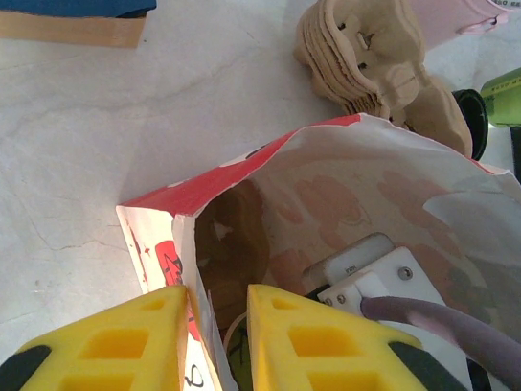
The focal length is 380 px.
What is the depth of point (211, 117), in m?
0.38
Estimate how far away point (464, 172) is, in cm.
16.0
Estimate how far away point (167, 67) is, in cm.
36.6
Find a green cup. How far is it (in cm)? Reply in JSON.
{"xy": [503, 94], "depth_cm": 46.2}
